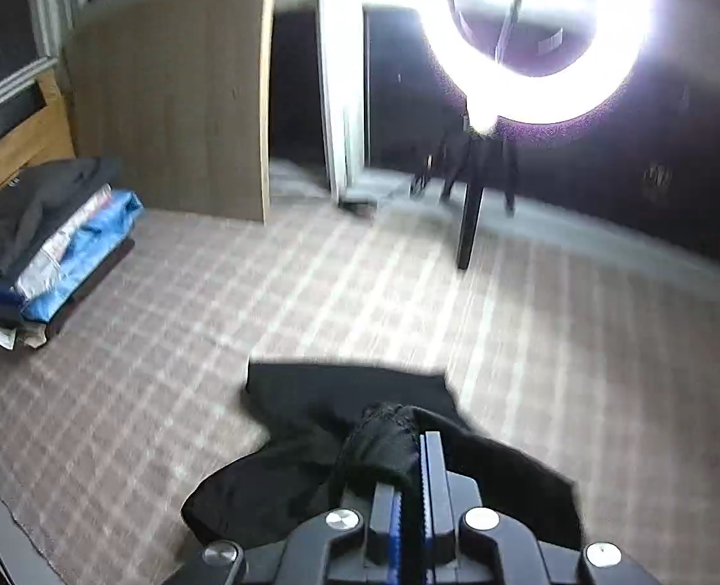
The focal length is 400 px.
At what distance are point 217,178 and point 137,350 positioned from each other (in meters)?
0.288

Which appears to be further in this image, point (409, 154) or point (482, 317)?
point (409, 154)

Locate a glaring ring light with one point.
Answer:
(543,19)

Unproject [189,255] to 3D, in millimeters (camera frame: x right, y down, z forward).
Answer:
(-257, -60, 559)

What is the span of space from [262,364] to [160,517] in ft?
0.617

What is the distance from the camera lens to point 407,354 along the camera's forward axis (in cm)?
40.1

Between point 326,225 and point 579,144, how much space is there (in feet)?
1.222

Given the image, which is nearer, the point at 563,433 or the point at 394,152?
the point at 563,433

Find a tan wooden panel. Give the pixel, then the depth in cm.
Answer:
(180, 103), 54.1 cm

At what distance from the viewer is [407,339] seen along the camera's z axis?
0.415 meters

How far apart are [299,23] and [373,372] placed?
498mm

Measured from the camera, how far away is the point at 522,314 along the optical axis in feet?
1.403

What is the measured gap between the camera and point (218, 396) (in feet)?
1.256

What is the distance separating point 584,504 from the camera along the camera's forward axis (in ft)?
0.881

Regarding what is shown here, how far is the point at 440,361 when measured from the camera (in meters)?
0.392

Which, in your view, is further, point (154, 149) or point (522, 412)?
point (154, 149)

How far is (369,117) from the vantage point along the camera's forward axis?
1.890 ft

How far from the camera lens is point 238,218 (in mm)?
605

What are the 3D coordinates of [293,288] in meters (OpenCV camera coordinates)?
(-0.082, -0.005, 0.484)
